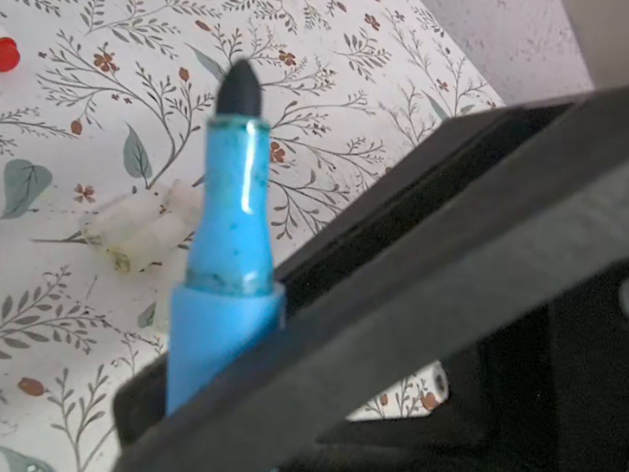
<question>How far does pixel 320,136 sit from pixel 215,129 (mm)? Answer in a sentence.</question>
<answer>A straight line from pixel 215,129 to pixel 320,136 would be 325 millimetres long.</answer>
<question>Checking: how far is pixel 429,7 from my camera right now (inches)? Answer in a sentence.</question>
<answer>The camera is separated from pixel 429,7 by 25.6 inches.</answer>
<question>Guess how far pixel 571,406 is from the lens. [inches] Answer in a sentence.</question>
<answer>From where the picture was taken, pixel 571,406 is about 3.0 inches away.</answer>
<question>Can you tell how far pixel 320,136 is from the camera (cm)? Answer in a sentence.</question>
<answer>Seen from the camera, pixel 320,136 lies at a depth of 39.6 centimetres.</answer>
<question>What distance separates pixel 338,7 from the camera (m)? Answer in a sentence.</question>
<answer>Measured from the camera, pixel 338,7 is 0.498 metres away.</answer>
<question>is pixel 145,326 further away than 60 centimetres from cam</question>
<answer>No</answer>
